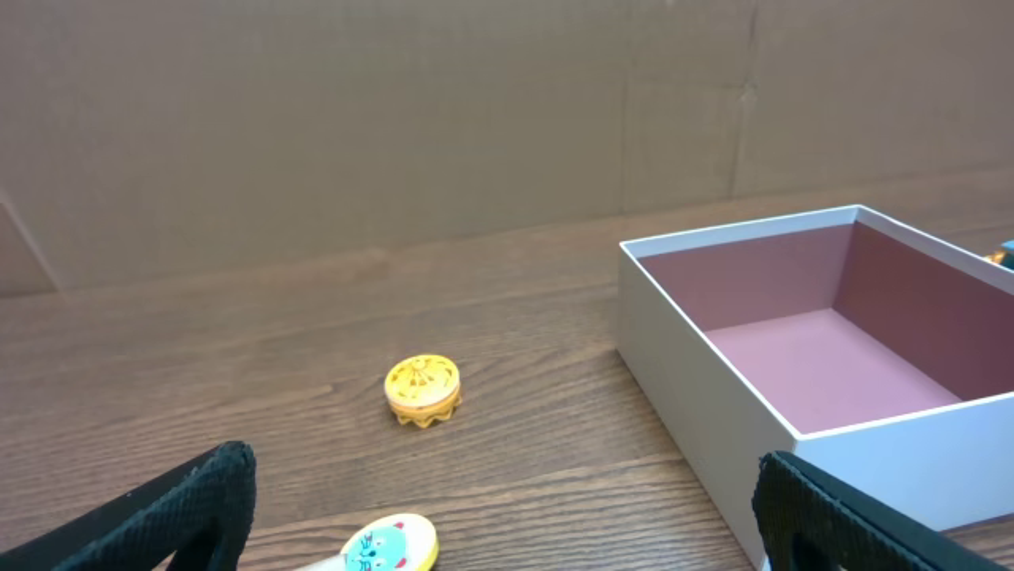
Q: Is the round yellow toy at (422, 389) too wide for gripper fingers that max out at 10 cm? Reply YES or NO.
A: NO
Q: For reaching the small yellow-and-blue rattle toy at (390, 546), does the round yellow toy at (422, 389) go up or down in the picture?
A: down
